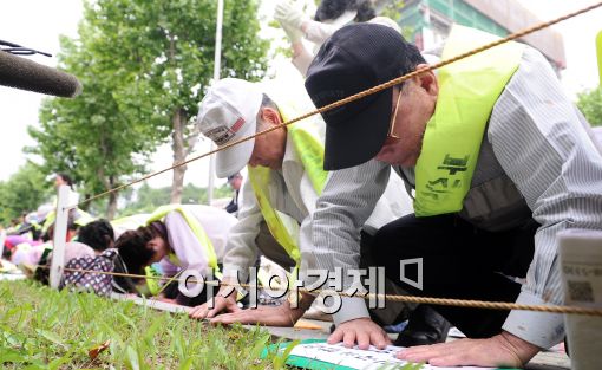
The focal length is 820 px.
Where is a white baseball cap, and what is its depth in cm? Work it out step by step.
Location: (230, 121)
Opposite edges: (227, 176), (231, 78)
Apparent span = sqrt((231 - 227)**2 + (176 - 78)**2) = 98 px
Real span ~ 23.3 cm
Distance = focal length * real span / apparent span = 820 * 23.3 / 98 = 195.0 cm
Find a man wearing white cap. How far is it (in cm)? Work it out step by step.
Location: (270, 192)
Opposite edges: (256, 85), (287, 324)
Apparent span = sqrt((287 - 256)**2 + (324 - 85)**2) = 241 px
Real span ~ 57.7 cm
Distance = focal length * real span / apparent span = 820 * 57.7 / 241 = 196.3 cm
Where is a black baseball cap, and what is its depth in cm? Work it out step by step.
Location: (352, 77)
Opposite edges: (341, 168), (370, 24)
Apparent span = sqrt((370 - 341)**2 + (168 - 24)**2) = 147 px
Real span ~ 26.3 cm
Distance = focal length * real span / apparent span = 820 * 26.3 / 147 = 146.7 cm
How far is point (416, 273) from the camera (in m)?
1.666
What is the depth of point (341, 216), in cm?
167.4
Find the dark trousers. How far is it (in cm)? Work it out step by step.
Location: (458, 265)
Opposite edges: (375, 238), (519, 284)
Apparent span = sqrt((519 - 375)**2 + (284 - 238)**2) = 151 px
Real span ~ 30.0 cm
Distance = focal length * real span / apparent span = 820 * 30.0 / 151 = 162.9 cm
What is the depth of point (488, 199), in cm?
152.2
